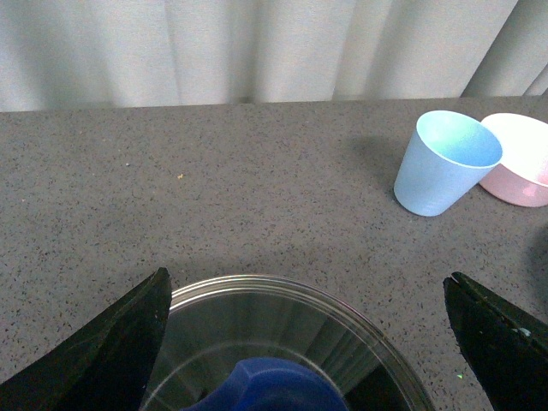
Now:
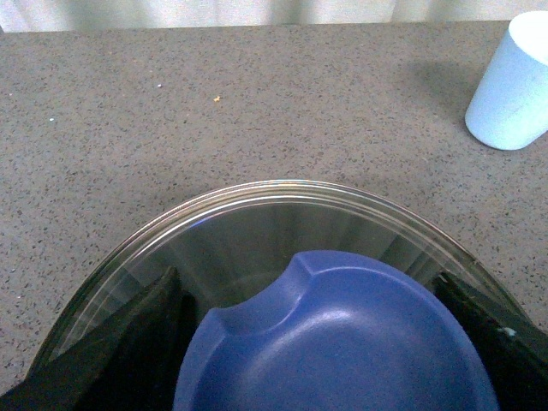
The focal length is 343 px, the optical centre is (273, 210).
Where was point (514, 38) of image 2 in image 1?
[421, 133]
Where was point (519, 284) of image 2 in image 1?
[439, 336]
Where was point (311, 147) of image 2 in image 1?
[264, 220]
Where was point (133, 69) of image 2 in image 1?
[102, 148]
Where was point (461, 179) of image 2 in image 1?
[392, 244]
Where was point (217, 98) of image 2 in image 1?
[180, 176]
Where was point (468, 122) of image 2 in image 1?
[396, 193]
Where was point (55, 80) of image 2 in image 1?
[26, 160]
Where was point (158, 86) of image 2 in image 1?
[126, 164]
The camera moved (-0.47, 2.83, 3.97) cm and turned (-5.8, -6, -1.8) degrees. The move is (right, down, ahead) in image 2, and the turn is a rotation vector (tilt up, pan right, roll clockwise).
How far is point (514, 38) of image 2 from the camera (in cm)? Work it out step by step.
Match in image 1: (421, 133)
Lens distortion: small
Without the rotation = (421, 133) rotated by (5.8, 6, 1.8) degrees = (474, 96)
Shift in y = 96 − 38 = 58 px
Pixels from centre = 96 − 210 = -114 px
Depth = (focal length × move down − pixels from centre × move ahead) ÷ shift = (343 × 2.83 − (-114) × 3.97) ÷ 58 = (970.69 − (-452.58)) ÷ 58 = 1423.27 ÷ 58 = 24.5 cm
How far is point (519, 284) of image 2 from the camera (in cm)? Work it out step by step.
Match in image 1: (439, 336)
Lens distortion: small
Without the rotation = (439, 336) rotated by (5.8, 6, 1.8) degrees = (476, 310)
Shift in x = 476 − 519 = -43 px
Pixels from centre = 476 − 273 = 203 px
Depth = (focal length × move right − pixels from centre × move ahead) ÷ shift = (343 × (-0.47) − 203 × 3.97) ÷ (-43) = (-161.21 − 805.91) ÷ (-43) = -967.12 ÷ (-43) = 22.5 cm
